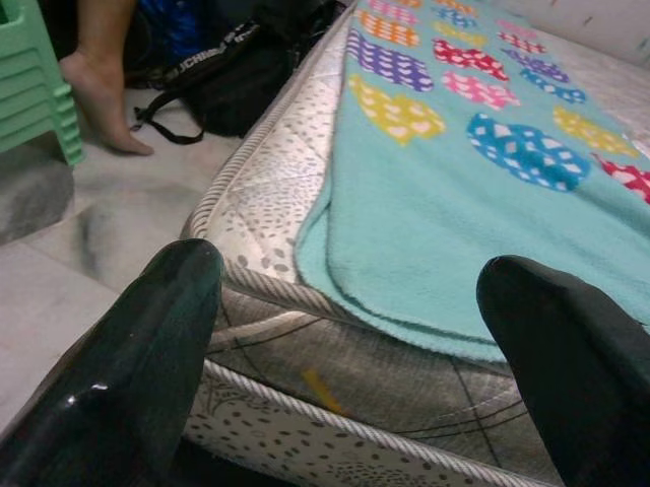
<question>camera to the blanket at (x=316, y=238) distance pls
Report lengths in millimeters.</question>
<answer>268</answer>
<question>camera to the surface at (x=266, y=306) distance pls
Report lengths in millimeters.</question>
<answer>236</answer>
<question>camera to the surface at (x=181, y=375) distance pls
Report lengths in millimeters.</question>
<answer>74</answer>
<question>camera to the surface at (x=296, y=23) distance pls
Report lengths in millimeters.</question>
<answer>1075</answer>
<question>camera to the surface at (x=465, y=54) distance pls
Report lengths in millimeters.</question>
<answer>755</answer>
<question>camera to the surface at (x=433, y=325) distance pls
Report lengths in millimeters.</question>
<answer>234</answer>
